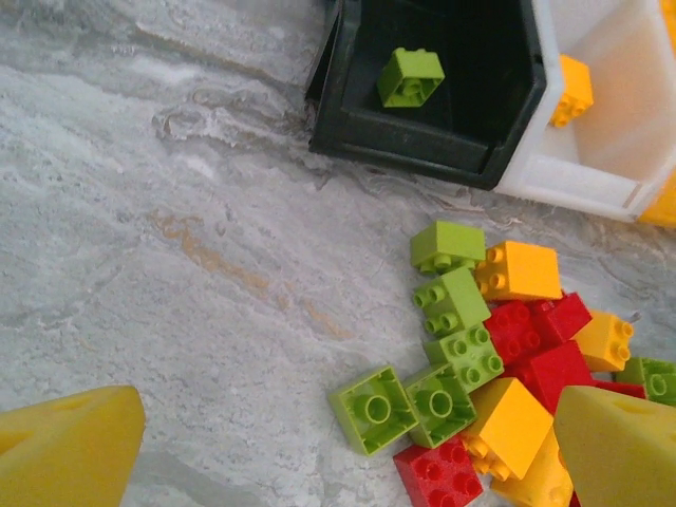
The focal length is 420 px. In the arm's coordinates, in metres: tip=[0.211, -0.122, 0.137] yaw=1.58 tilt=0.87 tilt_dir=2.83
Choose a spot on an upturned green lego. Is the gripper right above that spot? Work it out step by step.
Upturned green lego: pixel (372, 409)
Going straight down, the gripper lands at: (260, 410)
Error right in the picture ≈ 0.054 m
Error up in the picture ≈ 0.002 m
Picture right, in the arm's axes = (cos(yaw), sin(yaw)) = (cos(1.58), sin(1.58)) = (-0.009, 1.000)
Picture up, in the arm's axes = (-sin(yaw), cos(yaw)) = (-1.000, -0.009)
Move = error right × picture right + error up × picture up = 0.054 × (-0.009, 1.000) + 0.002 × (-1.000, -0.009) = (-0.002, 0.054) m
Target = tip + move = (0.211, -0.122) + (-0.002, 0.054) = (0.209, -0.068) m
Distance to move = √((-0.002)² + 0.054²) = 0.054 m
Lined up (within 0.02 m)? 0.054 ≥ 0.02, so no
